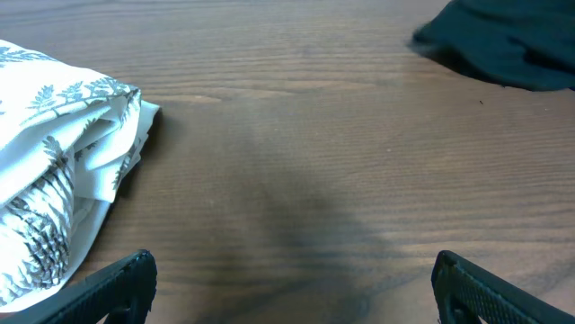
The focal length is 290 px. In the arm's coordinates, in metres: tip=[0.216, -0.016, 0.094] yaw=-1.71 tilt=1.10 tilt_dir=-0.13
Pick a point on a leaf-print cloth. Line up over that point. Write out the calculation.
Leaf-print cloth: at (76, 116)
Where the gripper would land: (291, 318)
Error right in the picture: about -0.118 m
Error up in the picture: about 0.085 m
Picture right, in the arm's axes = (cos(yaw), sin(yaw)) = (cos(-1.71), sin(-1.71)) = (-0.139, -0.990)
Picture up, in the arm's axes = (-sin(yaw), cos(yaw)) = (0.990, -0.139)
Move = error right * picture right + error up * picture up = -0.118 * (-0.139, -0.990) + 0.085 * (0.990, -0.139) = (0.101, 0.105) m
New position = tip + move = (0.216, -0.016) + (0.101, 0.105) = (0.317, 0.089) m
Length of the move = sqrt(0.101^2 + 0.105^2) = 0.146 m
Lined up before moving (within 0.02 m)? 0.146 >= 0.02, so no
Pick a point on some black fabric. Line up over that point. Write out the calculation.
Black fabric: at (501, 40)
Where the gripper would land: (291, 318)
Error right in the picture: about 0.205 m
Error up in the picture: about 0.236 m
Picture right, in the arm's axes = (cos(yaw), sin(yaw)) = (cos(-1.71), sin(-1.71)) = (-0.139, -0.990)
Picture up, in the arm's axes = (-sin(yaw), cos(yaw)) = (0.990, -0.139)
Move = error right * picture right + error up * picture up = 0.205 * (-0.139, -0.990) + 0.236 * (0.990, -0.139) = (0.205, -0.236) m
New position = tip + move = (0.216, -0.016) + (0.205, -0.236) = (0.421, -0.252) m
Length of the move = sqrt(0.205^2 + (-0.236)^2) = 0.313 m
Lined up before moving (within 0.02 m)? 0.313 >= 0.02, so no
